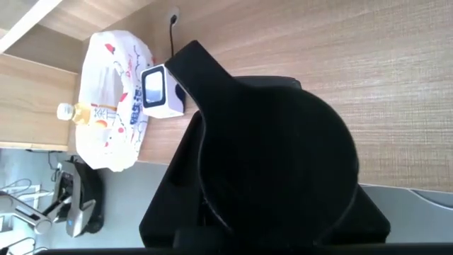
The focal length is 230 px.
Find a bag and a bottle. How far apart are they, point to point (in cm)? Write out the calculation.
Bag: at (118, 57), depth ≈ 57.4 cm
Bottle: at (93, 115), depth ≈ 58.5 cm
Difference across the image ≈ 15.9 cm
Depth difference = 58.5 - 57.4 = 1.1 cm
Total distance = √(difference across the image² + depth difference²) = √(15.9² + 1.1²) = 15.9 cm
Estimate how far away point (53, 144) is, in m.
0.89
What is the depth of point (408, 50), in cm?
31.7
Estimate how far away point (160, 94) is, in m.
0.53
